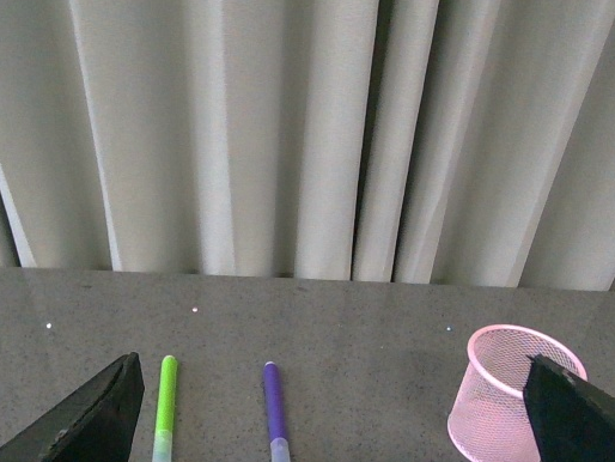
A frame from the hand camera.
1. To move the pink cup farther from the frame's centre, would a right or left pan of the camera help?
left
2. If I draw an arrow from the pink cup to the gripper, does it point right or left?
left
